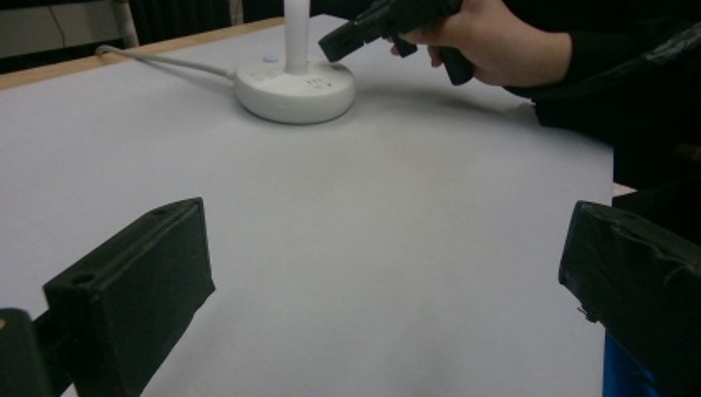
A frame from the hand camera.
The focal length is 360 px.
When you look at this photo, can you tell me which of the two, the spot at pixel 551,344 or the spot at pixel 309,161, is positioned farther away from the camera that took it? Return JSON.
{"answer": "spot at pixel 309,161"}
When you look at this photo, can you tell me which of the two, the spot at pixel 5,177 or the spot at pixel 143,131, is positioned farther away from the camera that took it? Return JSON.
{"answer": "spot at pixel 143,131"}
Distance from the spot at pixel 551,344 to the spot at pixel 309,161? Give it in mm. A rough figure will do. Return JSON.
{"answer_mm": 200}
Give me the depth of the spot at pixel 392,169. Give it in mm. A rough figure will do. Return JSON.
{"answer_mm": 288}
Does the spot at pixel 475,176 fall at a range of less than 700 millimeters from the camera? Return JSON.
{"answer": true}
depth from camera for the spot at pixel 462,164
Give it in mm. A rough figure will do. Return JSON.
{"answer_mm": 304}
